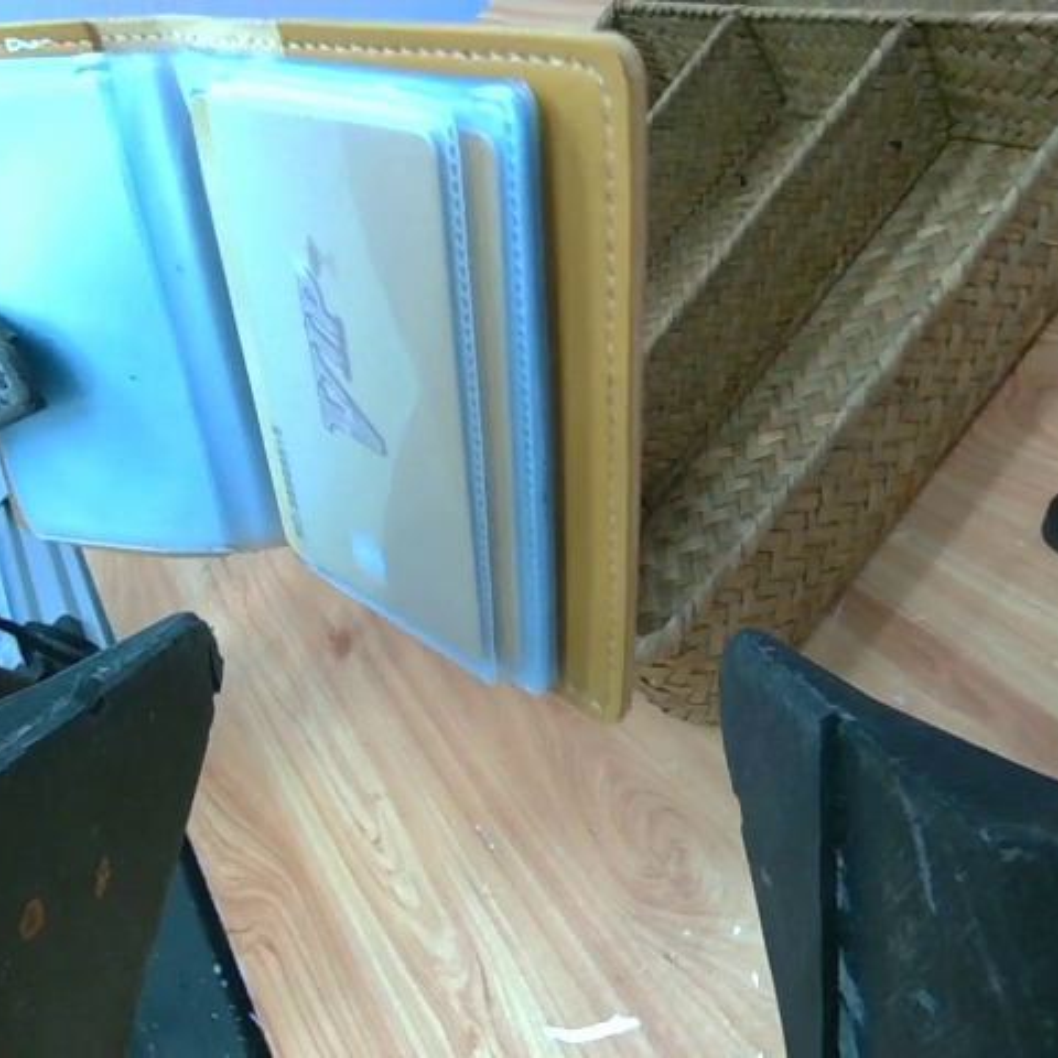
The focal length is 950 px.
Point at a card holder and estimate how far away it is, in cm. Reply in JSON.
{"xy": [47, 170], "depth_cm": 15.9}
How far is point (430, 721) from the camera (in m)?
0.39
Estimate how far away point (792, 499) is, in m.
0.27
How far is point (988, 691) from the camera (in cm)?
27.5
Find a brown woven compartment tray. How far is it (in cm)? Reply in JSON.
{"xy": [911, 159], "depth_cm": 36.9}
